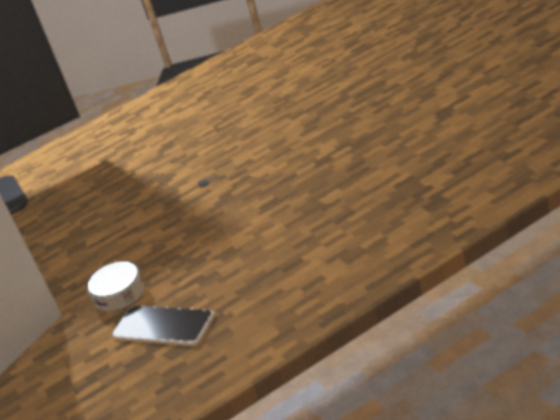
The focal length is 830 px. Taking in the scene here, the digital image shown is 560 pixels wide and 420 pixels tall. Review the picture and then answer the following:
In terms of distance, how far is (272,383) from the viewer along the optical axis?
41.40 inches

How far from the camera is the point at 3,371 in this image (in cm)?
117.7

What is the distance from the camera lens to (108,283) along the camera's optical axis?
1240 mm

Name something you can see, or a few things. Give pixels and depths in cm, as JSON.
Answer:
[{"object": "phone", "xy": [165, 325], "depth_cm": 116.4}, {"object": "can", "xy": [116, 287], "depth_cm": 122.5}]

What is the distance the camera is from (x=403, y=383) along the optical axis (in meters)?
2.251

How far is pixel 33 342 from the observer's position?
121.9cm

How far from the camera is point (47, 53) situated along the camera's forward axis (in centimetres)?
158.2

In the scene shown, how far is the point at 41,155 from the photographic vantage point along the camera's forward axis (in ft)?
5.833

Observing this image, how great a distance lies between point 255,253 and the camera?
127.4 cm

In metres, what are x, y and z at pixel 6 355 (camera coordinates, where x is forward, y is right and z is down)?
(1.178, -0.403, 0.214)
